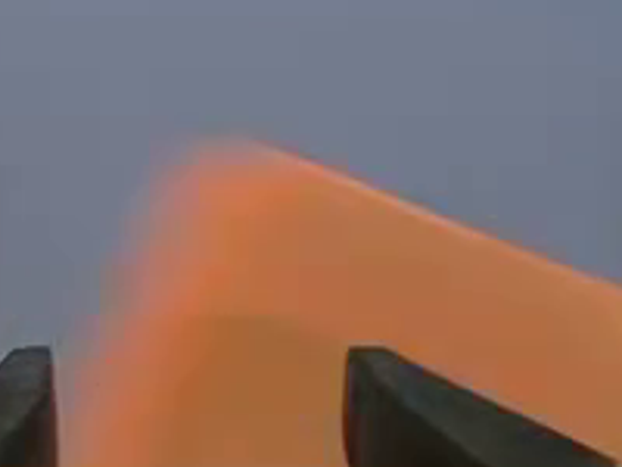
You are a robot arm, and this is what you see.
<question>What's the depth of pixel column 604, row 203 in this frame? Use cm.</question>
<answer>30.6 cm.</answer>
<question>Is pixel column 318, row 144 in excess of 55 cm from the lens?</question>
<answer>No.</answer>
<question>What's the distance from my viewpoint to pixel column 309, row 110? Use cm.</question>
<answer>30.0 cm.</answer>
